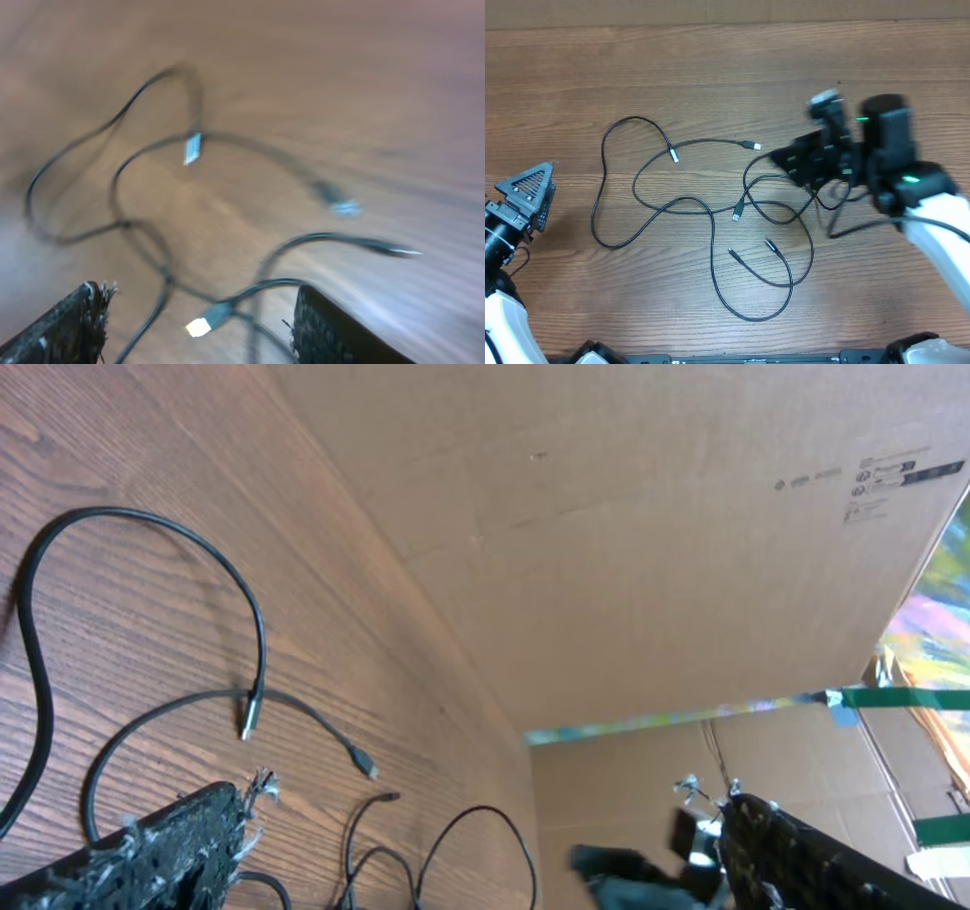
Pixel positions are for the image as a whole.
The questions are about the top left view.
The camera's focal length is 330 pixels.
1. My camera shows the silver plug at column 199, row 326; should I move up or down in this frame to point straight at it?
The gripper should go down.
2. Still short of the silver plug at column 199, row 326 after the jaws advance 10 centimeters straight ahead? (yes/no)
yes
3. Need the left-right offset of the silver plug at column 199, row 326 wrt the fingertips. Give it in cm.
For the silver plug at column 199, row 326: 0.5 centimeters to the left.
